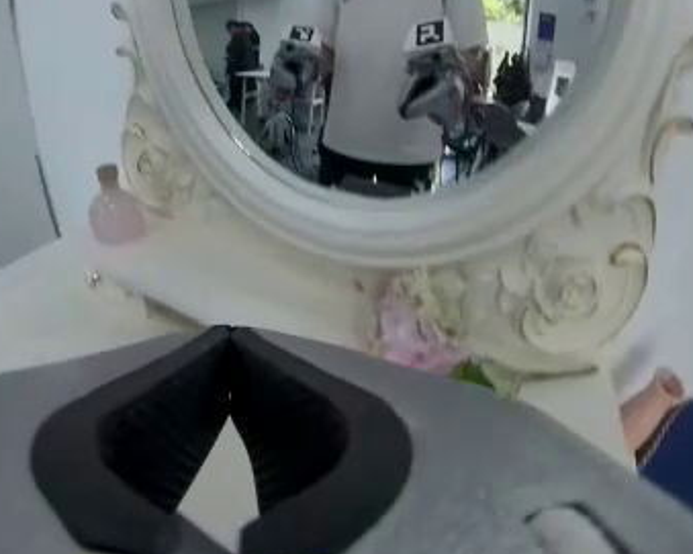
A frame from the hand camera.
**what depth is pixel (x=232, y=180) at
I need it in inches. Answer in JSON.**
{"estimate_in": 12.6}

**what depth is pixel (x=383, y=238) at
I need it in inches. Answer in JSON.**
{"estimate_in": 12.3}

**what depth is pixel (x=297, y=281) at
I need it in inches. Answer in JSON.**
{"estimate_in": 15.0}

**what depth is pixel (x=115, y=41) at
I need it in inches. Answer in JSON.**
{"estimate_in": 11.1}

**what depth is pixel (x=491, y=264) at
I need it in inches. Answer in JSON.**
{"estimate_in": 11.9}

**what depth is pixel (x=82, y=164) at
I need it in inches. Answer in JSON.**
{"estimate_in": 18.5}

